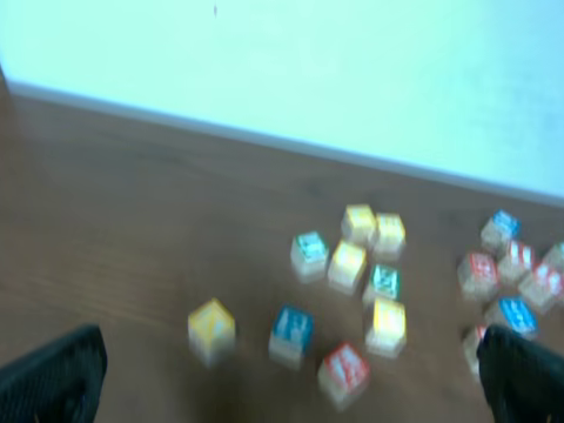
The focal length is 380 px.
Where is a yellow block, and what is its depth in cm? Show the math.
Location: (209, 321)
Endpoints: (197, 335), (228, 312)
Size in the image = √((228 - 197)² + (335 - 312)²) = 39 px
Actual size ≈ 3.2 cm
Depth = focal length · actual size / size in the image = 380 · 3.2 / 39 = 31.2 cm
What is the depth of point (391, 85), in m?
0.52
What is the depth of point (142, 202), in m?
0.46
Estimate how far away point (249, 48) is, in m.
0.52
